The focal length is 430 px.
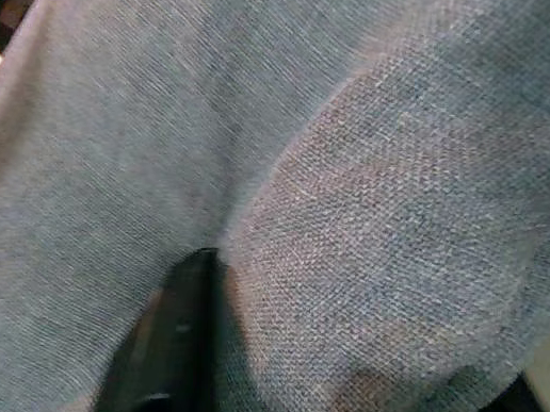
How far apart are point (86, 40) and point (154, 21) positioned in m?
0.02

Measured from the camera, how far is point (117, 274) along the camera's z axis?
0.331 feet

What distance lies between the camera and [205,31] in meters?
0.09

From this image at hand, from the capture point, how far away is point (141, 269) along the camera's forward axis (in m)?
0.10

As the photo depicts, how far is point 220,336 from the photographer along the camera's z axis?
0.08m

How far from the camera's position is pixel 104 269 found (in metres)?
0.10

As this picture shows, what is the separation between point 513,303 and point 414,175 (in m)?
0.02

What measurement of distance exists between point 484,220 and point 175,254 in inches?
2.64

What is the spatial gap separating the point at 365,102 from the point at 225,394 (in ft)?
0.17

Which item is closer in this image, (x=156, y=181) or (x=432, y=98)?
(x=432, y=98)

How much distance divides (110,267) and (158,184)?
0.075 feet

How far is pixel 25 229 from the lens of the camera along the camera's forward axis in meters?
0.10

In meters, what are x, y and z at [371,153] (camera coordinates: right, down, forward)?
(0.015, -0.008, 0.067)

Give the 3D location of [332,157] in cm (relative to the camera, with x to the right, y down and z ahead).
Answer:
(0.9, -0.8, 7.1)

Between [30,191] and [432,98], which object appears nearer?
[432,98]

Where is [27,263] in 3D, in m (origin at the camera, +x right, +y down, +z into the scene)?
(-0.060, 0.014, 0.103)

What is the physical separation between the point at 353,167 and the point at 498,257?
2.4 centimetres

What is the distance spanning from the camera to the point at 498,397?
65 millimetres

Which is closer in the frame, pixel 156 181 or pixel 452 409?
pixel 452 409

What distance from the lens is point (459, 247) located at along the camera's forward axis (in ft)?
0.20

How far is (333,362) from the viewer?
62mm
